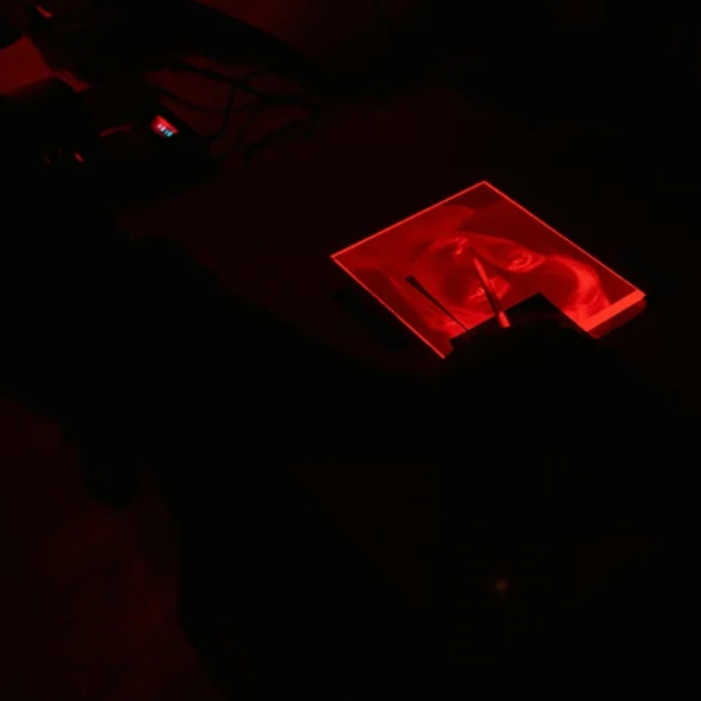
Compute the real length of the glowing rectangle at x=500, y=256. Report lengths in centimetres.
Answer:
41cm
